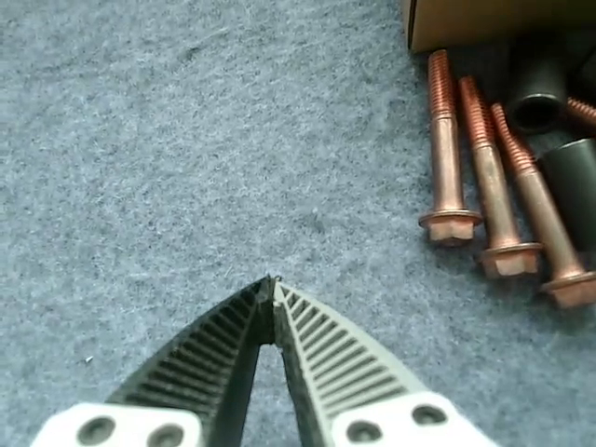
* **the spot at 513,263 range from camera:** 13.2 cm.
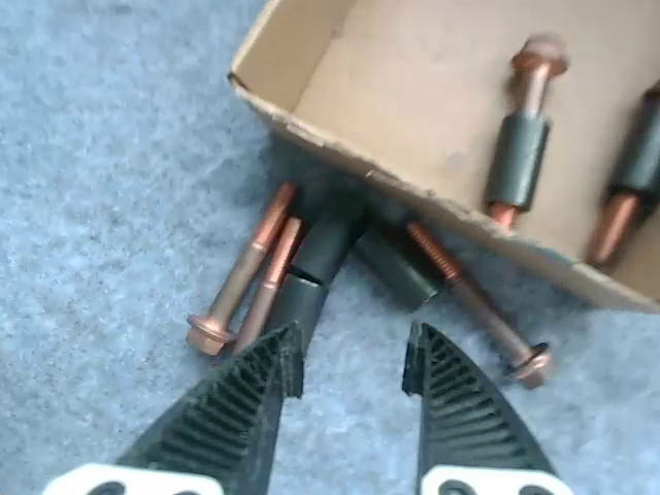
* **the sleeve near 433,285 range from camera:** 17.0 cm.
